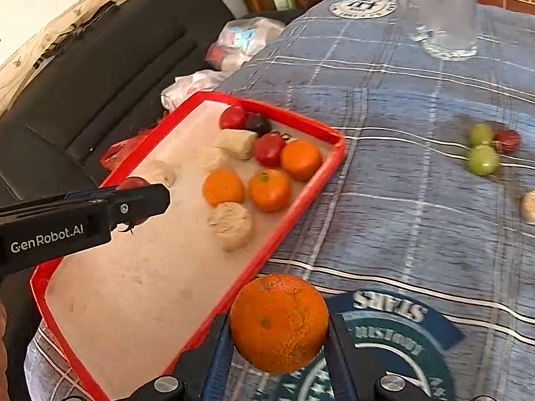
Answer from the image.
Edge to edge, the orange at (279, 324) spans 3.4 cm.
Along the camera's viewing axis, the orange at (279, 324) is 10.3 cm out.
